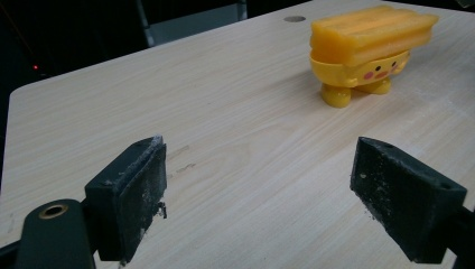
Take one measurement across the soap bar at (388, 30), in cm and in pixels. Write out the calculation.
Actual span ≈ 13.1 cm
Edge pixels: (312, 48), (436, 20)
Span in the image = √((436 - 312)² + (48 - 20)²) = 127 px
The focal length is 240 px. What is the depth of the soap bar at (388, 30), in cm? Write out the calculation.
Depth = focal length · actual span / span in the image = 240 · 13.1 / 127 = 24.8 cm
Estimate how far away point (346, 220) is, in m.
0.188
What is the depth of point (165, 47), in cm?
48.1
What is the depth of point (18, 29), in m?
0.927
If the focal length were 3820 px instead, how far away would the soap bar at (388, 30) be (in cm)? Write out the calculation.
Depth = focal length · actual span / span in the image = 3820 · 13.1 / 127 = 394.0 cm
